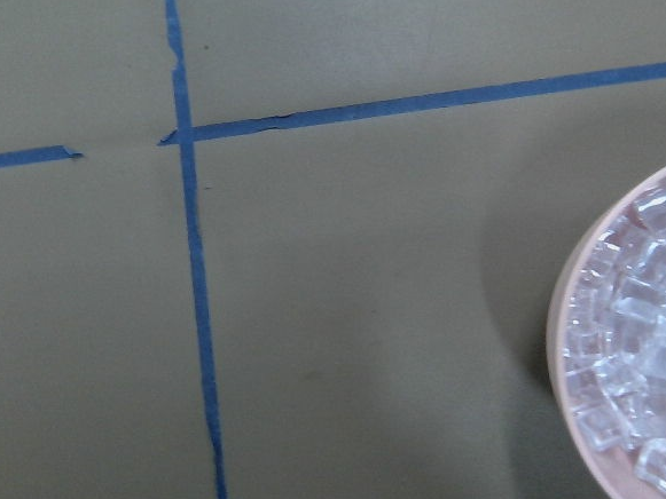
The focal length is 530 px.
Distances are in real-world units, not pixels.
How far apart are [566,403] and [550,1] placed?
0.256 metres

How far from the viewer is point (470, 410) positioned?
34.6 cm

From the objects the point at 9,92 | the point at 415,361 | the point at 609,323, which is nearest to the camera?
the point at 609,323

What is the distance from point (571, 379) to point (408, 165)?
16.3 centimetres

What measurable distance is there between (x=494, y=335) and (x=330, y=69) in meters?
0.207

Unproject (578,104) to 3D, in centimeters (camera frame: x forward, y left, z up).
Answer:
(34.3, -15.9, 9.4)

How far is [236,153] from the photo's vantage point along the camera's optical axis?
1.178 feet

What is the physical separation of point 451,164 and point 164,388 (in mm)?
245

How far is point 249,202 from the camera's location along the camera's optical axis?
1.175 ft

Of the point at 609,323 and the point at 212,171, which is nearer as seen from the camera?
the point at 609,323

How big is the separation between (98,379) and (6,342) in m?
0.071

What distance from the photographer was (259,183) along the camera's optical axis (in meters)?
0.358

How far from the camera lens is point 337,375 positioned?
35.3 cm

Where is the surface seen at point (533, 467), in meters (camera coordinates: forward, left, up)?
(0.342, -0.130, -0.142)

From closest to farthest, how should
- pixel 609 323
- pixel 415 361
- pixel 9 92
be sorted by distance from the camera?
1. pixel 609 323
2. pixel 415 361
3. pixel 9 92

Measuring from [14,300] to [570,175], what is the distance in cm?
38.6

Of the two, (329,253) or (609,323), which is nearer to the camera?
(609,323)

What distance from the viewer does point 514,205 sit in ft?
1.132

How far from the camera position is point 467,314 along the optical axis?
34.7 cm

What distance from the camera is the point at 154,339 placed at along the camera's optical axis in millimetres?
362

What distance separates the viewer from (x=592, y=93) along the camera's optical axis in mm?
342

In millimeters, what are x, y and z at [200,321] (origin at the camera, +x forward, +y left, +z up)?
(360, 90, -49)
